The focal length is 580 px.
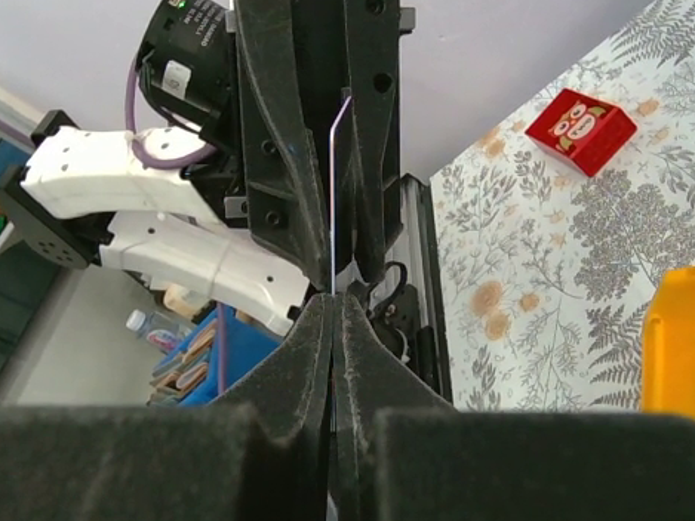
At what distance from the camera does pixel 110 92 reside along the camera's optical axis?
30.32 inches

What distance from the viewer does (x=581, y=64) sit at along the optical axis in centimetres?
67.0

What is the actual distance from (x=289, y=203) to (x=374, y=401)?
0.518ft

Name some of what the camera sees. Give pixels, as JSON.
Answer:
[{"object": "card", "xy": [332, 197]}]

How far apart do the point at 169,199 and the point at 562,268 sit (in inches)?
13.80

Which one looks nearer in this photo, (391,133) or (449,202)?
(391,133)

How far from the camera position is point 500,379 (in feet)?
1.725

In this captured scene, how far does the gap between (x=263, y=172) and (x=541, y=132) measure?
464 millimetres

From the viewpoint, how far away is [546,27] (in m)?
0.696

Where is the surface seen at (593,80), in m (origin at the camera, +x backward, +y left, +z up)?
(-0.639, -0.275, 0.201)

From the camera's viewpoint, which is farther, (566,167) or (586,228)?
(566,167)

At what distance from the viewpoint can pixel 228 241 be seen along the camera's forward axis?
55.9 centimetres

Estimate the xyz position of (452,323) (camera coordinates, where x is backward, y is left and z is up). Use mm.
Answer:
(-615, -110, -65)

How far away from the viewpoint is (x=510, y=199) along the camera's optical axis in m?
0.645

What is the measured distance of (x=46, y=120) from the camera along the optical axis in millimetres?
488

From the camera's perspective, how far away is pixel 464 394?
1.805 feet

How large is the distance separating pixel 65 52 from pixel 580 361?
0.704 meters
